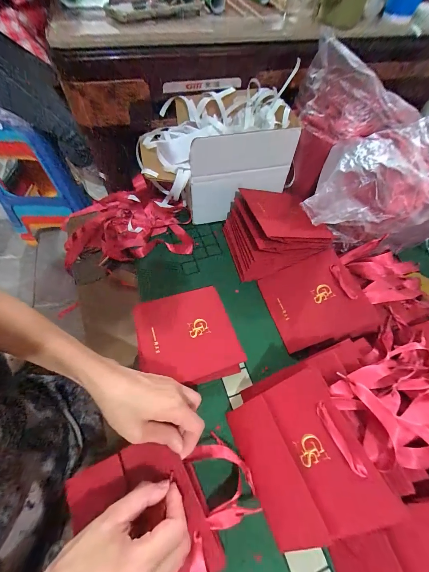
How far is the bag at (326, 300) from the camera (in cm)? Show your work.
Opposite edges: (274, 324), (360, 285)
Real span ≈ 15.0 cm
Apparent span = √((360 − 274)² + (324 − 285)²) = 94 px
Focal length ≈ 250 px
Depth = focal length × real span / apparent span = 250 × 15.0 / 94 = 39.9 cm
